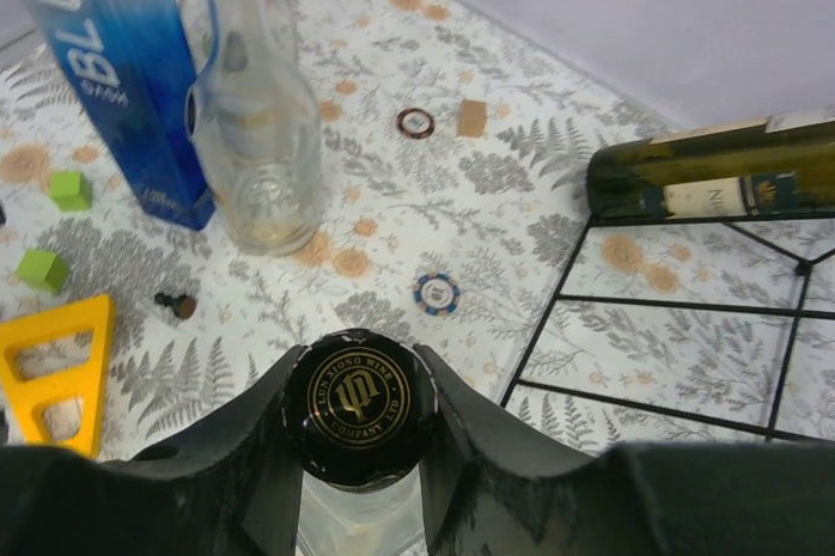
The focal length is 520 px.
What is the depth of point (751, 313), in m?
0.458
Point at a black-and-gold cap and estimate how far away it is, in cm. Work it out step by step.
Location: (360, 389)
Edges: (332, 484), (382, 334)
Size in the image = √((382 − 332)² + (484 − 334)²) = 158 px
Physical size ≈ 2.7 cm
Depth = focal length × physical size ÷ size in the image = 520 × 2.7 ÷ 158 = 8.9 cm
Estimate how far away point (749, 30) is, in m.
0.464
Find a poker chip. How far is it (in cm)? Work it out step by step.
Location: (438, 293)
Edges: (414, 294), (459, 294)
Size in the image = 459 − 414 = 45 px
Physical size ≈ 3.9 cm
Depth = focal length × physical size ÷ size in the image = 520 × 3.9 ÷ 45 = 45.1 cm
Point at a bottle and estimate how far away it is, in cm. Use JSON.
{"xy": [779, 164], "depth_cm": 35.0}
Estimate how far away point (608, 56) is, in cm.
56.6
